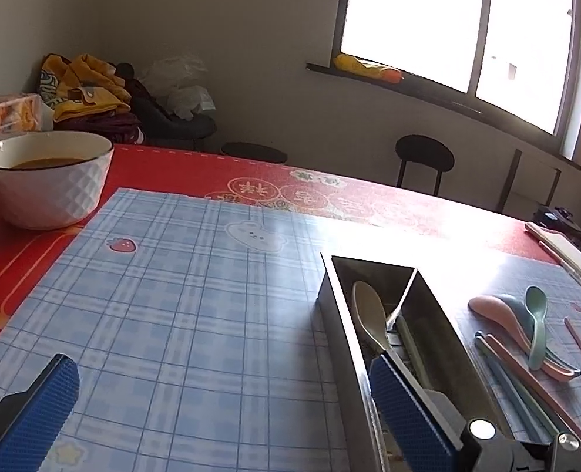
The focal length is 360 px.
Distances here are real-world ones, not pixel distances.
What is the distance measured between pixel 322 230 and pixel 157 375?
271mm

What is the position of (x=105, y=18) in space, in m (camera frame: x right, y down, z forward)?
(-0.623, -0.807, 1.011)

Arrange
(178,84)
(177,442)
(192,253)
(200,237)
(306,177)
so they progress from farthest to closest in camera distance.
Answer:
(178,84) → (306,177) → (200,237) → (192,253) → (177,442)

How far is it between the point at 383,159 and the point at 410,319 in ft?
3.845

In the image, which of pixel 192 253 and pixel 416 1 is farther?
pixel 416 1

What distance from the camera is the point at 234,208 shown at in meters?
0.428

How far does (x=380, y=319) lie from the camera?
0.868ft

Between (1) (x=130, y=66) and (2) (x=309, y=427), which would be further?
(1) (x=130, y=66)

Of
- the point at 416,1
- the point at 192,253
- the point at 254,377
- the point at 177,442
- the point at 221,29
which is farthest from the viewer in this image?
the point at 416,1

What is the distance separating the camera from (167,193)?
428 mm

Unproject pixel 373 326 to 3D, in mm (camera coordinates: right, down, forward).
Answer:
(62, 65, 257)

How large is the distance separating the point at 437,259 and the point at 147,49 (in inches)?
46.17

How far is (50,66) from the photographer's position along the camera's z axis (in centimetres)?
71.1

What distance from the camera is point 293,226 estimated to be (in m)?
0.416

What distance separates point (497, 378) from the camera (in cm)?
25.2

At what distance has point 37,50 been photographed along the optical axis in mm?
679

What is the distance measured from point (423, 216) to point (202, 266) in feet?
1.297

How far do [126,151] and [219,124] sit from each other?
0.739m

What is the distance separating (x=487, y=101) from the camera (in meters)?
1.447

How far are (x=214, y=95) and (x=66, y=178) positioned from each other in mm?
1033

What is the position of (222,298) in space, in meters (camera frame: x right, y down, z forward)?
(-0.052, 0.048, 0.273)

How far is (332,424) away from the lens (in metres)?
0.191
